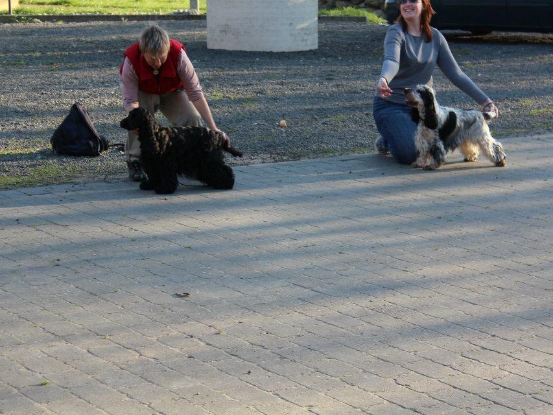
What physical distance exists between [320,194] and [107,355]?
22.0 ft

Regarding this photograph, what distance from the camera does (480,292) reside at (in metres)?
11.5

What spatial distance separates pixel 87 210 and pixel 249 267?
2893 mm

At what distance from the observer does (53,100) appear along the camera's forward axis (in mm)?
24011

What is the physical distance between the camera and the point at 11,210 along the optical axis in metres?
14.7

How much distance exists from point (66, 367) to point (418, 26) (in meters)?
9.74

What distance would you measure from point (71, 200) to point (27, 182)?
122 centimetres

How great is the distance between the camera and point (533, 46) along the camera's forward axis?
3564 centimetres

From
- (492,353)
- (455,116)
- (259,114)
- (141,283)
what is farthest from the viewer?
(259,114)

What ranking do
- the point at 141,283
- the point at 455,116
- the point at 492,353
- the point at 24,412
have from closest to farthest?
the point at 24,412
the point at 492,353
the point at 141,283
the point at 455,116

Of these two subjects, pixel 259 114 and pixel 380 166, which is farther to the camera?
pixel 259 114

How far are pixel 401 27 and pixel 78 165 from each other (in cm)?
365

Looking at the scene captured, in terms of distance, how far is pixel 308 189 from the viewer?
53.4 feet

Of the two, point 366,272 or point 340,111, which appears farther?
point 340,111

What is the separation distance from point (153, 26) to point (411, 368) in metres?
6.89

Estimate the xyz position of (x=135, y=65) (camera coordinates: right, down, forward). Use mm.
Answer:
(-1293, -1302, 15895)

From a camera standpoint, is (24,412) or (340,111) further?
(340,111)

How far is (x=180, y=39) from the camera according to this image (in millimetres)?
35976

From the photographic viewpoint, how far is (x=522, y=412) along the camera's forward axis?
8332 mm

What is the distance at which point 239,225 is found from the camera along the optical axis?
1417cm

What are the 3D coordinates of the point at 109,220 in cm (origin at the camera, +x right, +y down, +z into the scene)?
(-137, 11, 1425)

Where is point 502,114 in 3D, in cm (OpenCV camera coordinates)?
(304, -125, 2321)

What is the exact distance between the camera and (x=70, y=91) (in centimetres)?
2542
